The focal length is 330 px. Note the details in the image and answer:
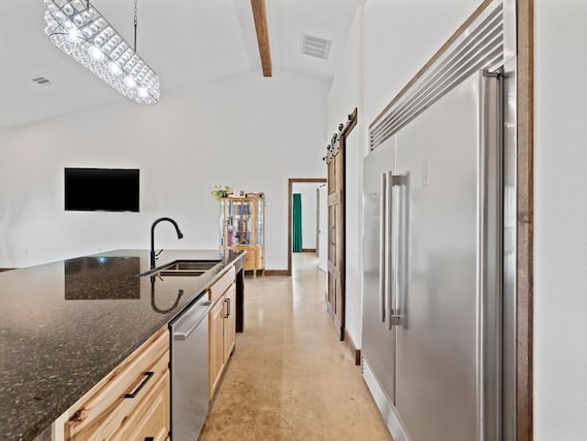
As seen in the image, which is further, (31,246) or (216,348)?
(31,246)

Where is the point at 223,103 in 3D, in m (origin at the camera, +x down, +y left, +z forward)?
(-2.49, 1.50, 7.11)

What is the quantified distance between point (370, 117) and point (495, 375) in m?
2.10

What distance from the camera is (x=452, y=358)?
117cm

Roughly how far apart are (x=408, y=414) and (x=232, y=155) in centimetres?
632

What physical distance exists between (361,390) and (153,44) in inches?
216

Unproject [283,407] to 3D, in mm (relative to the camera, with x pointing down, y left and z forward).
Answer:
(1219, 68, 2175)

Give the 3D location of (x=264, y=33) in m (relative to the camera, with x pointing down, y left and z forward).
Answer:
(-2.50, 0.39, 4.46)

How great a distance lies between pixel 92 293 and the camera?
4.78ft

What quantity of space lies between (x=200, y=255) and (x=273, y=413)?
144cm

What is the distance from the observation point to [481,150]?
3.32 ft

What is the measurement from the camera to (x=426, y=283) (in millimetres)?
1364

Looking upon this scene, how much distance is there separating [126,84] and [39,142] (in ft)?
19.6

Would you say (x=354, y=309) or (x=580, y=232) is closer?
(x=580, y=232)

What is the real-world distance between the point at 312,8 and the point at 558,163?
3864 mm

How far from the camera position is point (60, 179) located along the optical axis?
7109 mm

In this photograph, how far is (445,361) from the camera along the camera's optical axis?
1.22 meters

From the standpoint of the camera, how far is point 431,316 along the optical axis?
51.9 inches

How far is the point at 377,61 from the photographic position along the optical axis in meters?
2.53

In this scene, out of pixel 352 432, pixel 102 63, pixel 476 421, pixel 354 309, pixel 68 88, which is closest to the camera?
pixel 476 421

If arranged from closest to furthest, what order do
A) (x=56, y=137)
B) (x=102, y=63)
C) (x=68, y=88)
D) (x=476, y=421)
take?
(x=476, y=421) → (x=102, y=63) → (x=68, y=88) → (x=56, y=137)

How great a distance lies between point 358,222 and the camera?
294 centimetres

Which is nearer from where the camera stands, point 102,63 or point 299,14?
point 102,63
